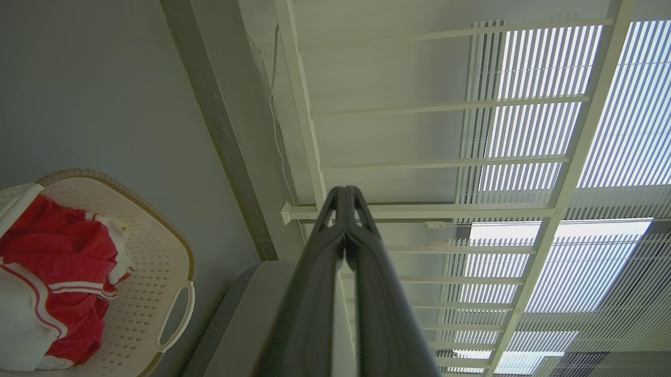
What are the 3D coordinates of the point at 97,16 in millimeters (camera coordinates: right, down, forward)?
(-419, -289, 422)

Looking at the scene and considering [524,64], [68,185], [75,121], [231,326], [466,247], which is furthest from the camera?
[466,247]

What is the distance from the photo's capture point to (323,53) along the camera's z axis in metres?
0.883

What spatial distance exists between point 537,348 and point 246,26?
2154mm

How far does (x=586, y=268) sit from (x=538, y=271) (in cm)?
35.5

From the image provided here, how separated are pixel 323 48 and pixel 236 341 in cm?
89.5

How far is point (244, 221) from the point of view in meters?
0.872

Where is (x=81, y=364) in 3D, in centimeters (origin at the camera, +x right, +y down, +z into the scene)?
(-36.8, 27.0, 34.0)

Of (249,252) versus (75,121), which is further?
(249,252)

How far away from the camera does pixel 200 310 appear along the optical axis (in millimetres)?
641

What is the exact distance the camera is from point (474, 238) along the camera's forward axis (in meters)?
1.035

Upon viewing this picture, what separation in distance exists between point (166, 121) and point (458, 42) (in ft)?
2.839

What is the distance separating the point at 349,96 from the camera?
37.45 inches

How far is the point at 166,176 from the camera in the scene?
56.7cm

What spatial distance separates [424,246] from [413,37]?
0.782m

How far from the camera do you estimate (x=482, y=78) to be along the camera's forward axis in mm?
783

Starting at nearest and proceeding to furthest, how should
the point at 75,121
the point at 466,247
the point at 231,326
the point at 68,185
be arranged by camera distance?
the point at 68,185
the point at 75,121
the point at 231,326
the point at 466,247

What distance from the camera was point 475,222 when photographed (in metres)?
1.001

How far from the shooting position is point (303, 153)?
109.6 centimetres

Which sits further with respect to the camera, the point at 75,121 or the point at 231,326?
the point at 231,326

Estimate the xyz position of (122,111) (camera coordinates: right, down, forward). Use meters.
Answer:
(-0.403, -0.131, 0.472)

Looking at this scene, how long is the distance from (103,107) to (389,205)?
34.56 inches

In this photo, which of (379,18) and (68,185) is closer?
(68,185)
